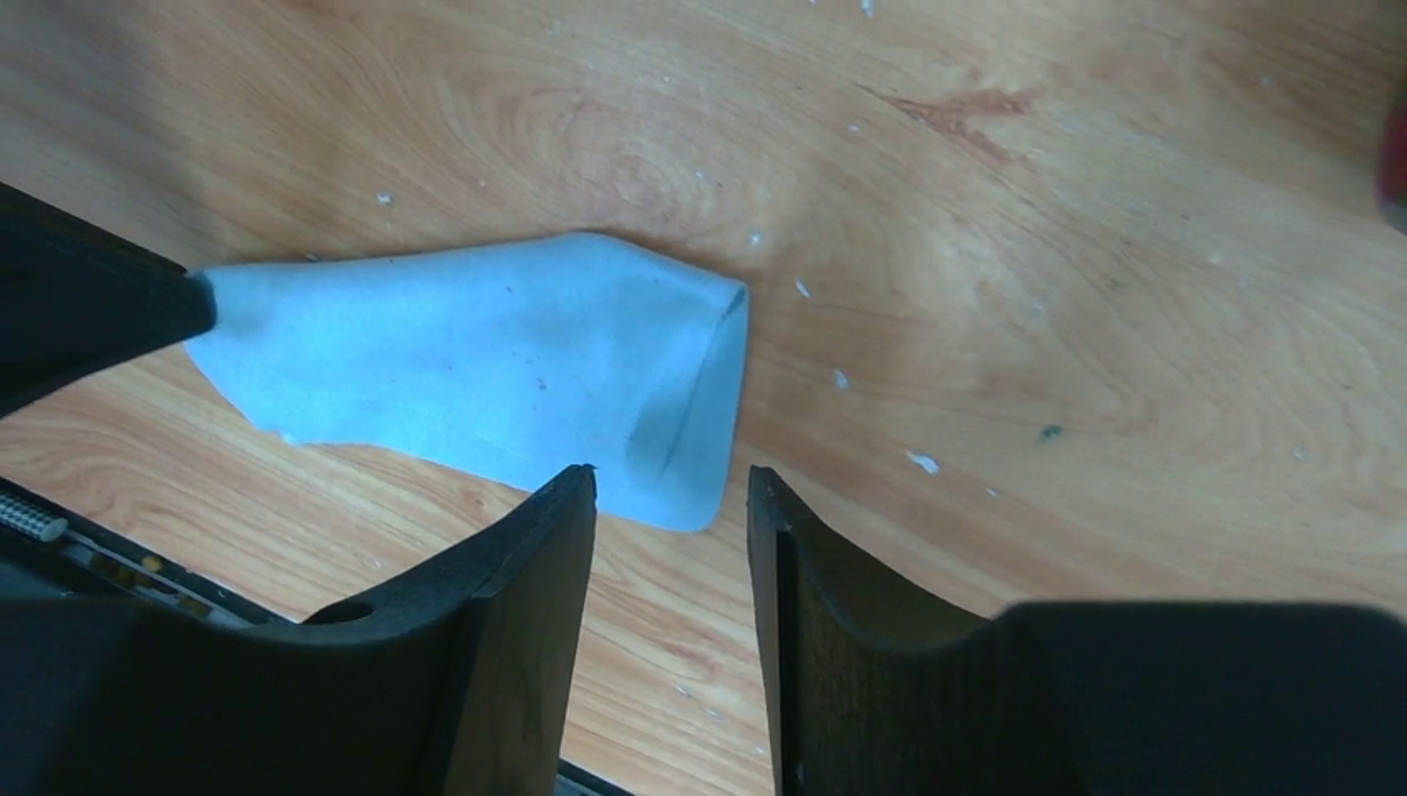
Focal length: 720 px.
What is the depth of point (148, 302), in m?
0.155
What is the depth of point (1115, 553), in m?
0.153
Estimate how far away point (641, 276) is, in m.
0.150
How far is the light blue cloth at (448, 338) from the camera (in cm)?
17.2
